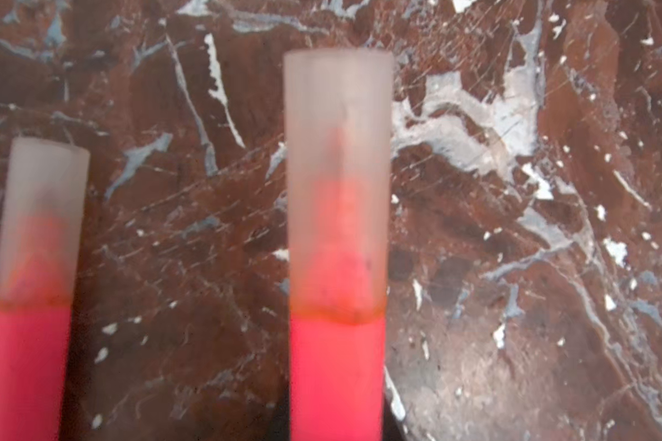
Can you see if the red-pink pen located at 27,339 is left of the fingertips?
yes

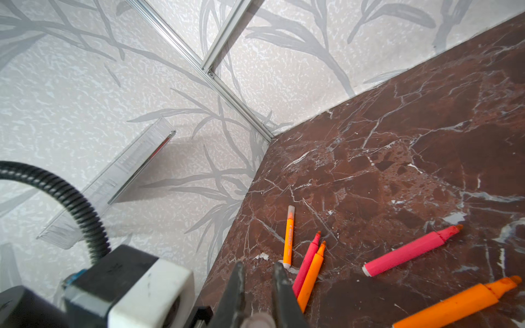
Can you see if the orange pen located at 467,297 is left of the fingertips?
no

